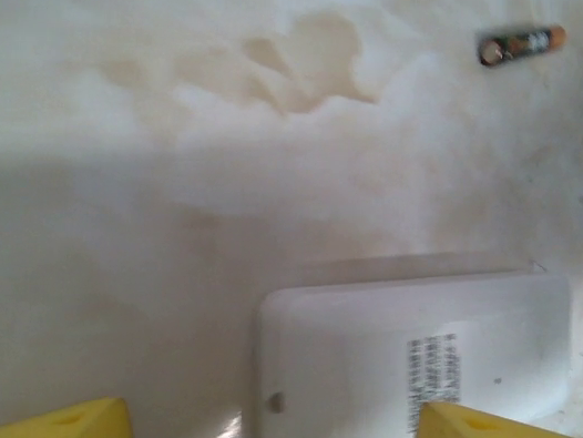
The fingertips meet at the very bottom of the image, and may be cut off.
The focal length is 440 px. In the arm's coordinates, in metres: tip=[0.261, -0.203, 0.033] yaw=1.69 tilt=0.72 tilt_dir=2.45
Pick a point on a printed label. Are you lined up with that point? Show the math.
Printed label: pixel (433, 357)
Where the gripper would land if it went straight down: (233, 399)
Offset right in the image ≈ 0.051 m
Offset up in the image ≈ 0.009 m
Image right, in the arm's axes = (cos(yaw), sin(yaw)) = (cos(1.69), sin(1.69)) = (-0.119, 0.993)
Image up, in the arm's axes = (-sin(yaw), cos(yaw)) = (-0.993, -0.119)
Move = offset right × image right + offset up × image up = 0.051 × (-0.119, 0.993) + 0.009 × (-0.993, -0.119) = (-0.015, 0.050) m
New position = tip + move = (0.261, -0.203) + (-0.015, 0.050) = (0.246, -0.153) m
Length of the move = √((-0.015)² + 0.050²) = 0.052 m
Lined up (within 0.02 m)? 0.052 ≥ 0.02, so no
